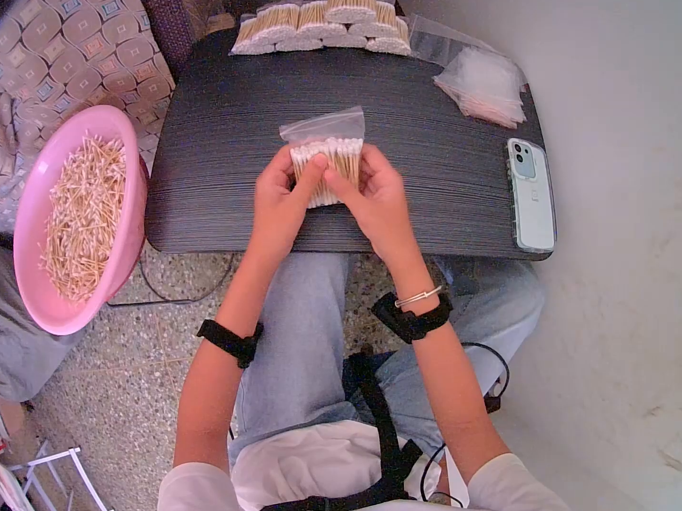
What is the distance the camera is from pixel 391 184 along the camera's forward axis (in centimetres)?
28.4

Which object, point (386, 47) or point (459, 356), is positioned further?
point (386, 47)

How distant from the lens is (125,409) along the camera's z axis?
719 millimetres

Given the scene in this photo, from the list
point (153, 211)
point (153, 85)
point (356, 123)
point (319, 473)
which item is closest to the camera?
point (356, 123)

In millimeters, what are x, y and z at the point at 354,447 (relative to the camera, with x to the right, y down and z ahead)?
(14, 263, 340)

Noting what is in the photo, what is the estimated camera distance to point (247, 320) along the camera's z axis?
28.6cm

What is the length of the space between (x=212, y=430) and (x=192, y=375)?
0.209ft

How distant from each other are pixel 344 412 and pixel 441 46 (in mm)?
602

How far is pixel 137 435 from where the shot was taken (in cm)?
71.1

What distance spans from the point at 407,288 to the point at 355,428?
218 mm

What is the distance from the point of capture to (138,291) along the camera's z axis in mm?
779

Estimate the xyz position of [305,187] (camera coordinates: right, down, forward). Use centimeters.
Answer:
(-3.4, -6.6, 27.4)

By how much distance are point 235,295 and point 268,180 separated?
0.118 meters

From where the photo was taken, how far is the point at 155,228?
1.088ft

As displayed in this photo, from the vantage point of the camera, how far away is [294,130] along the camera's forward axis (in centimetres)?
24.9

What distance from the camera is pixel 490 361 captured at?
1.293 ft

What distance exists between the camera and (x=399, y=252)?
11.69 inches

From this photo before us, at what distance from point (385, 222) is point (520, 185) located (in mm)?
219

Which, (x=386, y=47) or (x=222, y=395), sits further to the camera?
(x=386, y=47)

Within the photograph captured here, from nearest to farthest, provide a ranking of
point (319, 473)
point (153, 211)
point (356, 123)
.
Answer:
point (356, 123), point (319, 473), point (153, 211)

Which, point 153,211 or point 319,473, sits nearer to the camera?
point 319,473

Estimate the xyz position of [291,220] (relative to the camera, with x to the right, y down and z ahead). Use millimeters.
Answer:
(-48, -35, 282)

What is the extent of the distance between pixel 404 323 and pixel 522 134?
0.335 m
